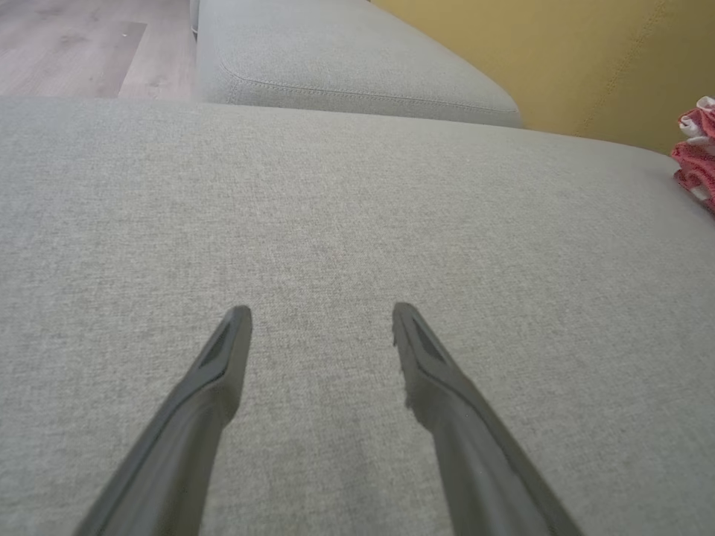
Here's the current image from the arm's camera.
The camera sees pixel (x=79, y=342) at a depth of 120 mm.
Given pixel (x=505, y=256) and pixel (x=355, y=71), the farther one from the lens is pixel (x=355, y=71).
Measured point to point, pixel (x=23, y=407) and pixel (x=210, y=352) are 78 mm apart.
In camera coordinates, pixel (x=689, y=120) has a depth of 372 mm.
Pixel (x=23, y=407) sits 101 mm from the camera.
